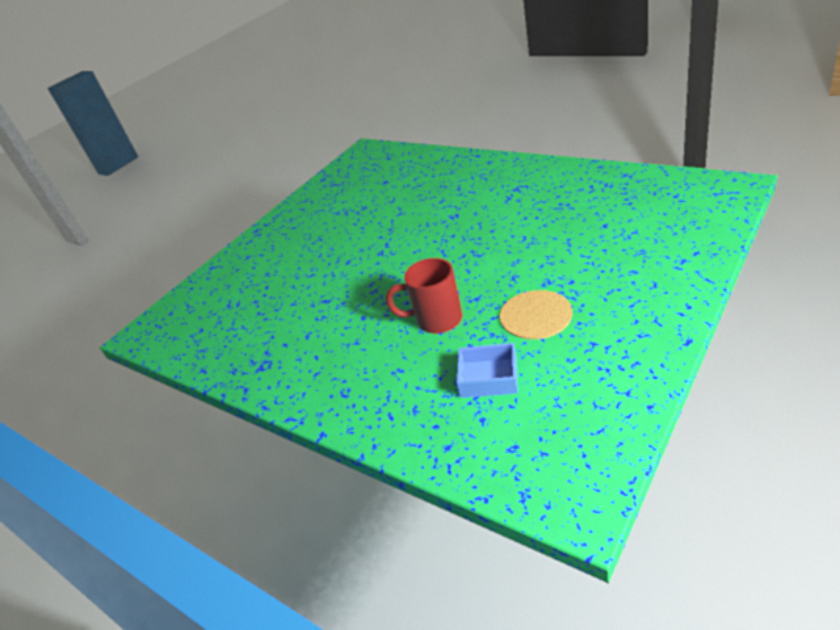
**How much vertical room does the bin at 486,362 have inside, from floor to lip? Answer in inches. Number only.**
1.0

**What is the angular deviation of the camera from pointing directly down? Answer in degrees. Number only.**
51

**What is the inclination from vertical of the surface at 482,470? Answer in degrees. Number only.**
90

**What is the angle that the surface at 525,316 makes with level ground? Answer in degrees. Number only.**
0

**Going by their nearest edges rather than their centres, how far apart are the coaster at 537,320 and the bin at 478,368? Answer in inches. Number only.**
1.5

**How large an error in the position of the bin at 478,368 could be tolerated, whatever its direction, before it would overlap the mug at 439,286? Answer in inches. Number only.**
2.8

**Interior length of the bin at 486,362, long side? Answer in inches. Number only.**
2.7

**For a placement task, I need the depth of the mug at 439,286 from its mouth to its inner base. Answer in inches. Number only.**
3.2

